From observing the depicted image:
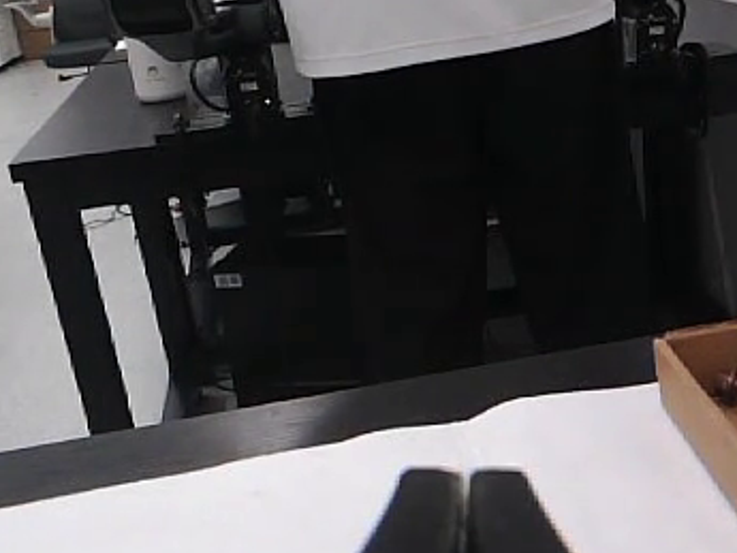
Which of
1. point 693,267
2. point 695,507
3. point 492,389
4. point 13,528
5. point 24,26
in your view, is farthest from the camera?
point 24,26

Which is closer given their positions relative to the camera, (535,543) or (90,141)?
(535,543)

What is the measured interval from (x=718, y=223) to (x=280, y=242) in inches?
31.72

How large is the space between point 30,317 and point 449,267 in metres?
2.062

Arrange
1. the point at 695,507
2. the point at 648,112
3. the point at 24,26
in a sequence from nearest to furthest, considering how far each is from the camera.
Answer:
1. the point at 695,507
2. the point at 648,112
3. the point at 24,26

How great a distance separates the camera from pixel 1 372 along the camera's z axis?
2.695 meters

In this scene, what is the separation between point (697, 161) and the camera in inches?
72.36

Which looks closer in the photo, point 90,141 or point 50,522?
point 50,522

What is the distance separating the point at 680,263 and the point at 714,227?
0.636 feet

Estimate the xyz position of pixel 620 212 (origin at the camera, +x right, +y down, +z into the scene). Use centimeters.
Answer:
(30.3, -7.7, 124.8)

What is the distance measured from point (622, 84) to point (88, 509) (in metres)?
0.895

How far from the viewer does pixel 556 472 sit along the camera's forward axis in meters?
0.508

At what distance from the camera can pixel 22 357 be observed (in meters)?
2.765

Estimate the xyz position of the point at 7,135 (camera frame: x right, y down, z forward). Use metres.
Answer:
(-1.677, -0.661, 5.108)

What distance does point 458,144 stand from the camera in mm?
1196

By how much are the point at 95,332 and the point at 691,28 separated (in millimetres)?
939

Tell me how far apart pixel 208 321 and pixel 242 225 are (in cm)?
21.8

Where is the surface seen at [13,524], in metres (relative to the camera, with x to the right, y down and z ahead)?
(-0.173, 0.121, 0.539)

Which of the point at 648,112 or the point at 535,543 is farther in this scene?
the point at 648,112

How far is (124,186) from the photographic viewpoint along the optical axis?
132.0 centimetres

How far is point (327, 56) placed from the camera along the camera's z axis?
112.0 cm

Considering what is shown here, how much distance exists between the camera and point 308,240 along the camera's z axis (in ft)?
6.591

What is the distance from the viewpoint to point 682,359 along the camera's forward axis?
547 mm
